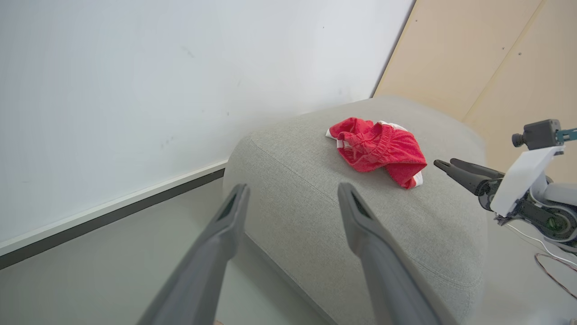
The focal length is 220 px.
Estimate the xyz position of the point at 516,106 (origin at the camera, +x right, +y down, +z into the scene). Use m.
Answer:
(1.242, -0.357, 1.137)

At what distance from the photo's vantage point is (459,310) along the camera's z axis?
0.313 meters

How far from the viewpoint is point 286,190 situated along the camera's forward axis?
430mm

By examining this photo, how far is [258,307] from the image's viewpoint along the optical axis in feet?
1.703

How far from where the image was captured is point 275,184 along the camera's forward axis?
44.2cm

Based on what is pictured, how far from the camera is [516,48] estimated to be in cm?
105.0

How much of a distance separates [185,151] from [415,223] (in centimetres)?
62.5

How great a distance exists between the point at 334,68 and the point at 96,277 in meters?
1.138

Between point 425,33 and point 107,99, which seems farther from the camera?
point 425,33

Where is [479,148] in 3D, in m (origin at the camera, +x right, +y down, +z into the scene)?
(0.590, -0.071, 0.660)

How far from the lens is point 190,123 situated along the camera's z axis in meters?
0.625

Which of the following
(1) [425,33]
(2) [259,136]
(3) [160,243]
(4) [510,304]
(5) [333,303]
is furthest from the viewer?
(1) [425,33]

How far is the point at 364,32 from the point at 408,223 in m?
1.064

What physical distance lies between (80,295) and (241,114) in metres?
0.628

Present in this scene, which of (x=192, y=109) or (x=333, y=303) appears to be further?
(x=192, y=109)

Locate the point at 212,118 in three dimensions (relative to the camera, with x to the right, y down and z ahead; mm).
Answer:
(-235, -164, 673)

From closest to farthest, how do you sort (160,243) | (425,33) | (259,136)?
(259,136) < (160,243) < (425,33)

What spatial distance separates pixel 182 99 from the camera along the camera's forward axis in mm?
568

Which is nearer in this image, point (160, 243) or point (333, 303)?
point (333, 303)

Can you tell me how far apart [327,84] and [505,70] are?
969 millimetres

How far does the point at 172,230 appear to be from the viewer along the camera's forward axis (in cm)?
62.4

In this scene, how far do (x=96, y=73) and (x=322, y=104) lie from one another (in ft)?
3.065

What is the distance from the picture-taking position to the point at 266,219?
0.472 metres
